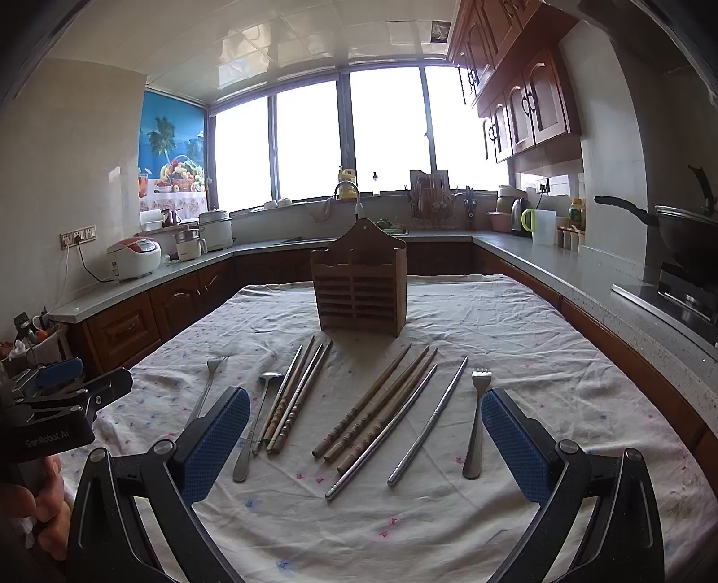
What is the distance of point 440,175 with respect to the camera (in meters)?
1.655

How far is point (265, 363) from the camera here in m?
0.369

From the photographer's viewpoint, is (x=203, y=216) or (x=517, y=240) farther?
(x=203, y=216)

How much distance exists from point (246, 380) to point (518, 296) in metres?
0.562

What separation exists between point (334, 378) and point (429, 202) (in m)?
1.597

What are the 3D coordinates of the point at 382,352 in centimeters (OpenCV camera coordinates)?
(2.5, 6.4, 39.2)

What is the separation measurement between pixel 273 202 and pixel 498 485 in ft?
7.514

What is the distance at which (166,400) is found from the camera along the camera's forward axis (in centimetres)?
28.4

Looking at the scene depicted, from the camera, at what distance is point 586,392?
236 millimetres

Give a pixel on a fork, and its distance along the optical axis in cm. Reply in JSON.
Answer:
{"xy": [207, 390], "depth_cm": 31.1}

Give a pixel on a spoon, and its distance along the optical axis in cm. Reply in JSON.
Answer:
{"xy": [256, 426], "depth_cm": 25.3}

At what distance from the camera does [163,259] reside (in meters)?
1.437

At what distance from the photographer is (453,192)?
164.2cm

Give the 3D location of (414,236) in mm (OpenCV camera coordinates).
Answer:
(259, -373, 1402)

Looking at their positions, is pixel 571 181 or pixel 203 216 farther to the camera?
pixel 203 216

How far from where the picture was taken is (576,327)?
430 millimetres

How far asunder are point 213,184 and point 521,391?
276.8 centimetres

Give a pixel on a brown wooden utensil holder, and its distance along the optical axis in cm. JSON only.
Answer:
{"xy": [360, 280], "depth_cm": 43.0}

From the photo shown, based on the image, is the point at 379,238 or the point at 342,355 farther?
the point at 379,238

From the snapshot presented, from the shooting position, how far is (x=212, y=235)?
1.749 metres
